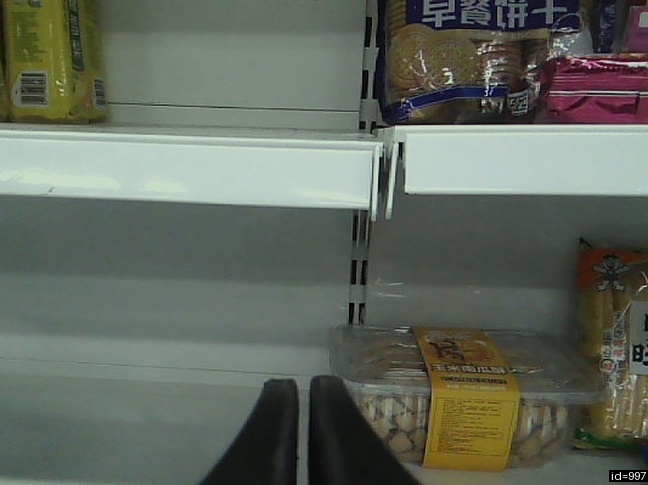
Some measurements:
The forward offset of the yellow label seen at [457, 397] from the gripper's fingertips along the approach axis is 0.332 m.
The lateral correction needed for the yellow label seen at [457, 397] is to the right.
